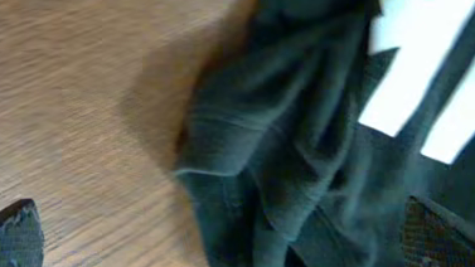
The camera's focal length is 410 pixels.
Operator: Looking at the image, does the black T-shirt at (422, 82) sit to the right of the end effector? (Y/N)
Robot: Y
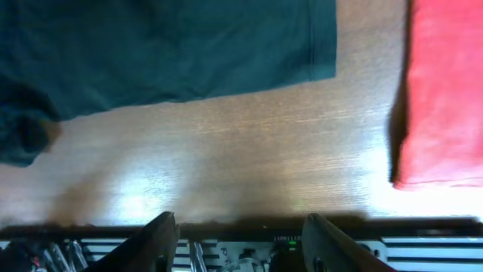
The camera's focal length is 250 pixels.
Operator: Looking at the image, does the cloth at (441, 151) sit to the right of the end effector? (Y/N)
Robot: Y
